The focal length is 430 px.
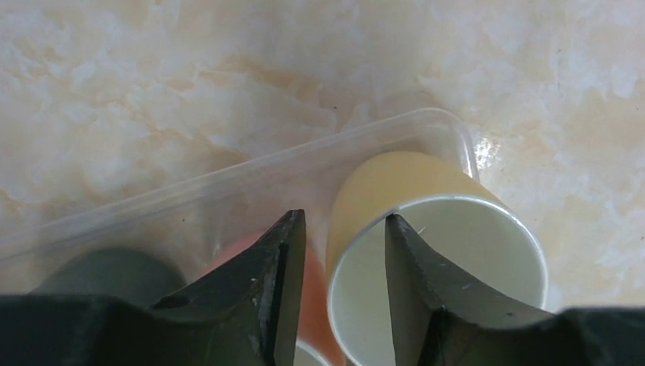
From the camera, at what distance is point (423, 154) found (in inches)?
9.39

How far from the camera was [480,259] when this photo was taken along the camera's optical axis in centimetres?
18.8

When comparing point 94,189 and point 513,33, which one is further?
point 94,189

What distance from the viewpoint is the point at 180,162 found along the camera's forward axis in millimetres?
240

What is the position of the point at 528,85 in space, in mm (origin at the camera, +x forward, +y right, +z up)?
(228, 114, 54)

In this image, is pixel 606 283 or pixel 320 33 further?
pixel 606 283

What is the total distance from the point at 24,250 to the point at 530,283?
27.2 cm

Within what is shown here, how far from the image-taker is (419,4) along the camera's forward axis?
0.213m

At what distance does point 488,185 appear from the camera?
24.7 centimetres

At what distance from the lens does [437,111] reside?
9.14 inches

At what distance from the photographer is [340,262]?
0.151 meters

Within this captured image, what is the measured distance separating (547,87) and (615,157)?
64 millimetres

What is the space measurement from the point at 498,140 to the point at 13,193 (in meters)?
0.276

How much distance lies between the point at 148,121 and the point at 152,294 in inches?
3.80

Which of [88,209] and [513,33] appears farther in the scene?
[88,209]

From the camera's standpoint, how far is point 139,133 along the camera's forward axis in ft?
0.768

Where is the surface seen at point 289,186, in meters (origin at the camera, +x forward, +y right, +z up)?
(0.246, -0.019, -0.002)

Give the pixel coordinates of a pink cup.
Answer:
(316, 280)
